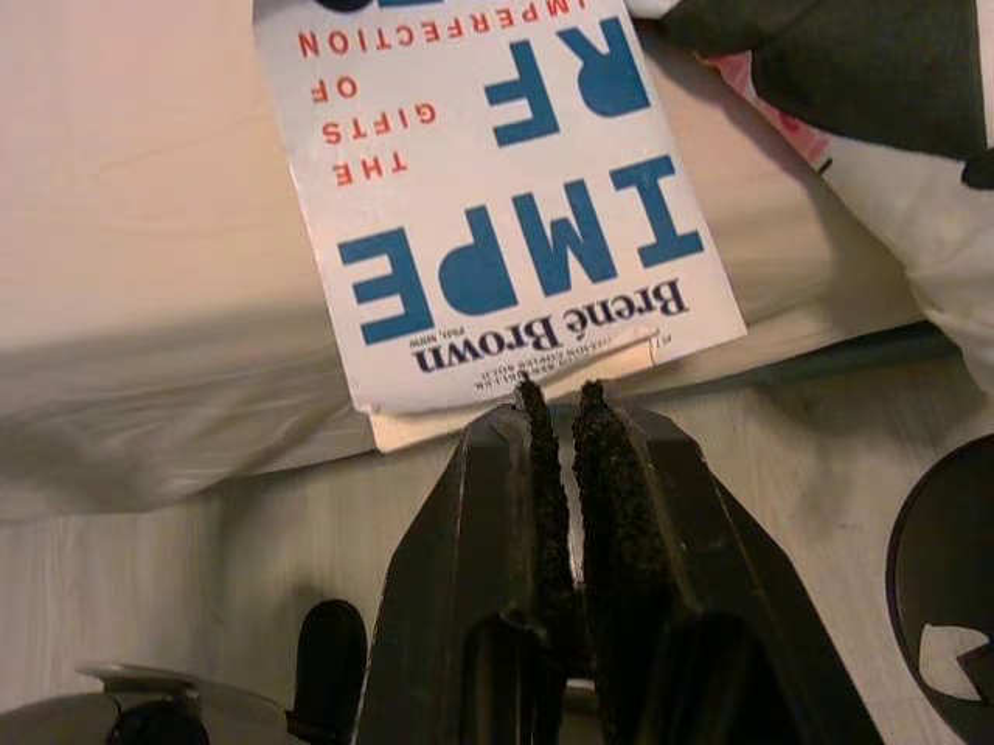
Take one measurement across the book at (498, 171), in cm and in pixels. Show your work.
True size ≈ 14.8 cm
Edges: (306, 222), (669, 126)
Size in the image = √((669 − 306)² + (222 − 126)²) = 375 px
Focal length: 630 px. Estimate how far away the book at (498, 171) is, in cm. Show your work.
Distance from the camera = focal length × true size / size in the image = 630 × 14.8 / 375 = 24.9 cm
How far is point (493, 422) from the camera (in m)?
0.088
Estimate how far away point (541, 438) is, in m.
0.085
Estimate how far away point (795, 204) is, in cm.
25.3
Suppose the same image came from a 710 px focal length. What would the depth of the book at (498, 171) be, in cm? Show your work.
Distance from the camera = focal length × true size / size in the image = 710 × 14.8 / 375 = 28.0 cm
